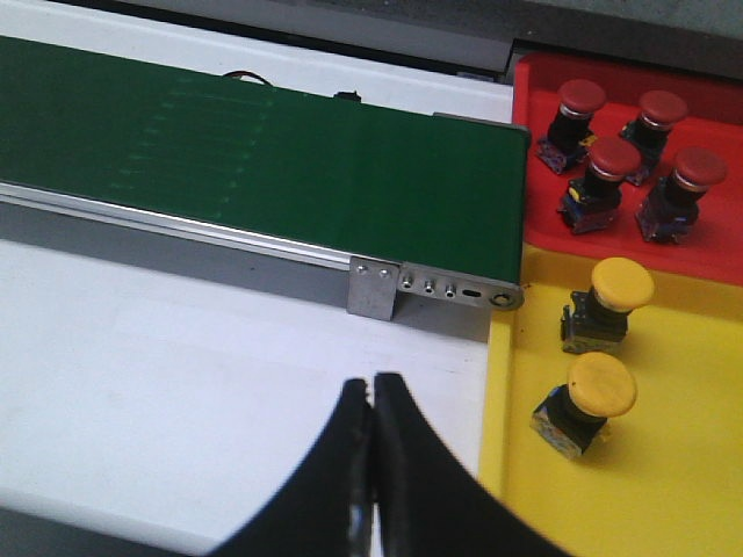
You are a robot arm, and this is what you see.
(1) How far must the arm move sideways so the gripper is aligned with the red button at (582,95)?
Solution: Looks like 16.8cm to the right.
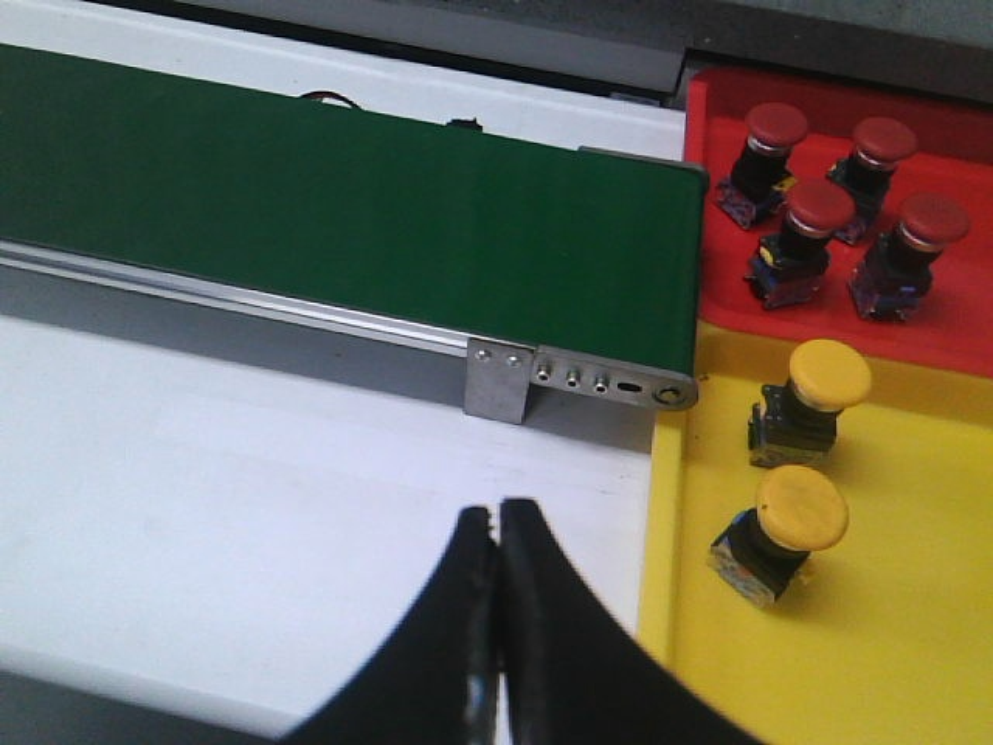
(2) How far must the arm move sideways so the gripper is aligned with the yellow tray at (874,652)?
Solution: Looks like 17.6cm to the right.
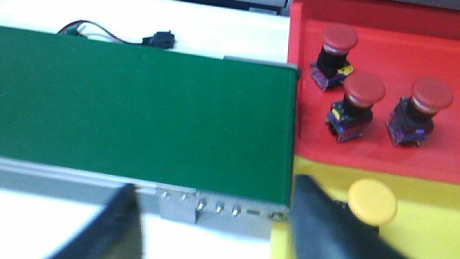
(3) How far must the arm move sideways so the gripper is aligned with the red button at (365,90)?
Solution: Looks like 14.0cm to the right.
